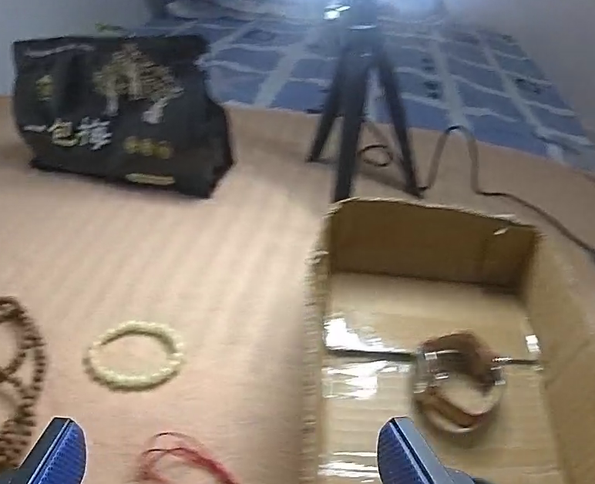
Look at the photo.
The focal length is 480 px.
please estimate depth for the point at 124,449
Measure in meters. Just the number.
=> 0.233
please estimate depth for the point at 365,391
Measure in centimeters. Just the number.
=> 27.3
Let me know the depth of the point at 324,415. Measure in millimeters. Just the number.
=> 258
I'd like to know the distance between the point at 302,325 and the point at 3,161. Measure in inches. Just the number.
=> 16.6
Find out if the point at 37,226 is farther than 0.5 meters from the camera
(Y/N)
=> N
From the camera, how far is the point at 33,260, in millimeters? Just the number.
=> 353
